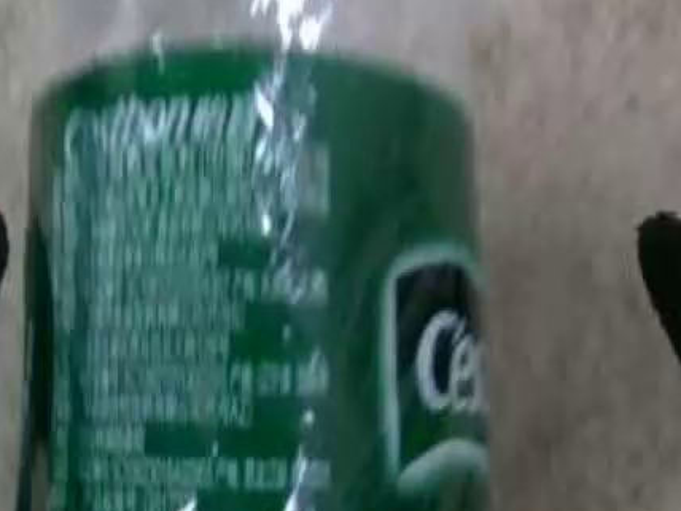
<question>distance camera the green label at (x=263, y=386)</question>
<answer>6.7 centimetres</answer>
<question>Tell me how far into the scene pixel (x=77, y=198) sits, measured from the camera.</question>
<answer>7.3 centimetres</answer>
